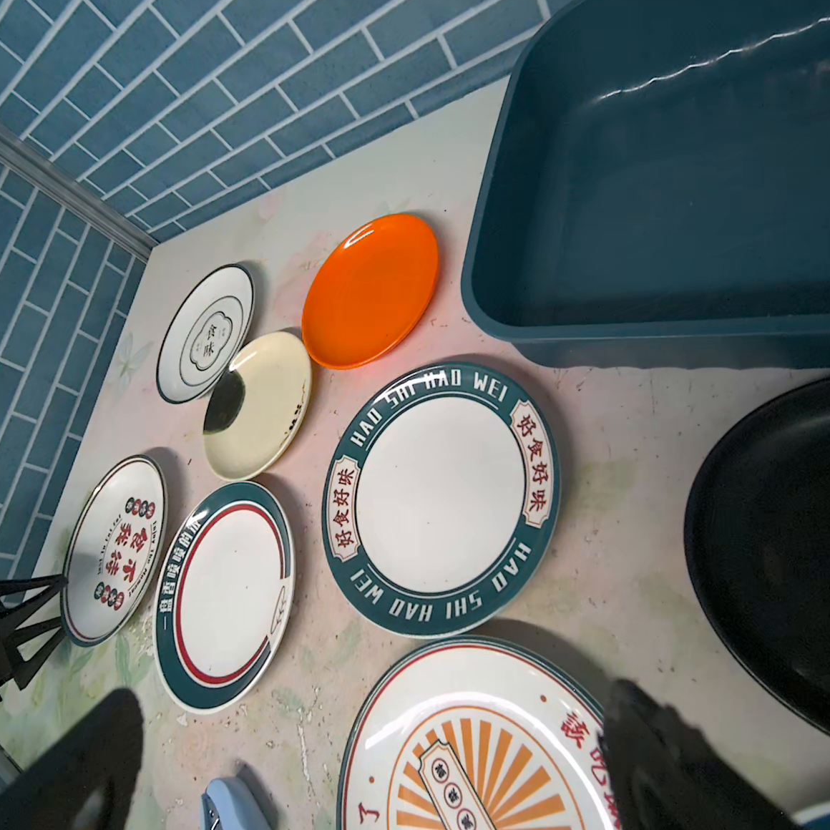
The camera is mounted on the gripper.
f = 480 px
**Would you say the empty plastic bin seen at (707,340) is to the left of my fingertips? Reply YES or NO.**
NO

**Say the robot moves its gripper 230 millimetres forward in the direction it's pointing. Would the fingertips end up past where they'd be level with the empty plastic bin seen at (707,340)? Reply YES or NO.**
YES

